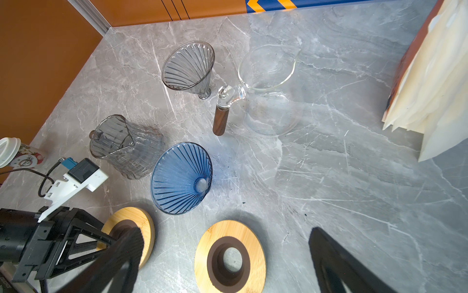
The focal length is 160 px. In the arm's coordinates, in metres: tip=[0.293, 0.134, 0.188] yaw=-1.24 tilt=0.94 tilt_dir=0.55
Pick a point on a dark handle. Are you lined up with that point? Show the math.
Dark handle: at (221, 113)
Going straight down, the gripper lands at: (260, 228)
Offset right in the image ≈ -0.035 m
Offset up in the image ≈ 0.147 m
Image right, in the arm's axes = (cos(yaw), sin(yaw)) = (cos(-1.24), sin(-1.24)) = (0.325, -0.946)
Image up, in the arm's axes = (-sin(yaw), cos(yaw)) = (0.946, 0.325)
Move = offset right * image right + offset up * image up = -0.035 * (0.325, -0.946) + 0.147 * (0.946, 0.325) = (0.128, 0.081) m
Goal = tip + move = (0.293, 0.134) + (0.128, 0.081) = (0.421, 0.215) m
Distance to move = sqrt(0.128^2 + 0.081^2) = 0.151 m
Lined up (within 0.02 m)? 0.151 >= 0.02, so no
